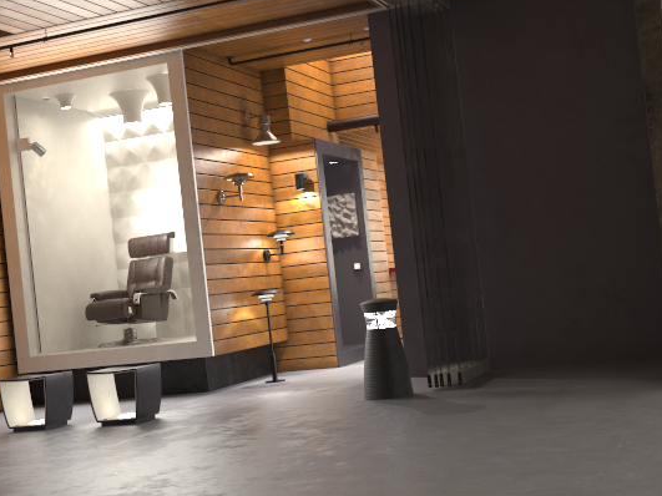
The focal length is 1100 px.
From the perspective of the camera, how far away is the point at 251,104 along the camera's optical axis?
36.0 feet

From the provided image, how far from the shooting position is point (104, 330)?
11.4 meters

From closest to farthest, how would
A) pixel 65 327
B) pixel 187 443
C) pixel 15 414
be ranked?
pixel 187 443, pixel 15 414, pixel 65 327

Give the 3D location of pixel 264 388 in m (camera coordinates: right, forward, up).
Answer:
(-0.57, 9.56, -1.22)

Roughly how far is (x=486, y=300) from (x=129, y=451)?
3.60 m

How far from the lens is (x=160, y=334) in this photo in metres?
11.7

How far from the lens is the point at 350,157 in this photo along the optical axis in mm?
12067

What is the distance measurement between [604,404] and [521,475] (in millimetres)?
1968

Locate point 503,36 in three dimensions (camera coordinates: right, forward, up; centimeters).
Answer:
(138, 884, 169)

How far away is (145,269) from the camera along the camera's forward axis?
11147mm

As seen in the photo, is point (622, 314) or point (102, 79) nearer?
point (622, 314)

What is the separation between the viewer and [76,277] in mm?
11091

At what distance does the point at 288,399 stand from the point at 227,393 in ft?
4.17

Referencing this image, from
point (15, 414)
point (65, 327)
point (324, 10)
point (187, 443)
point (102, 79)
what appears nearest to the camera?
point (187, 443)

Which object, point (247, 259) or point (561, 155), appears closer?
point (561, 155)

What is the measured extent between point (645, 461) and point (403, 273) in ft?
16.1

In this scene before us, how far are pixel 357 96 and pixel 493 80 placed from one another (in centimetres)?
371

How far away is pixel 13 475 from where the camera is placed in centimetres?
587

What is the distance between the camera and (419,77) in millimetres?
7921

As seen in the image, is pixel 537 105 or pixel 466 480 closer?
pixel 466 480

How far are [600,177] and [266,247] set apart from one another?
3.65 metres

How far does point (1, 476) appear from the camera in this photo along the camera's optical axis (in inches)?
231

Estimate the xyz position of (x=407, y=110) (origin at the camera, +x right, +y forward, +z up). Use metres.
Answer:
(0.54, 7.89, 0.98)
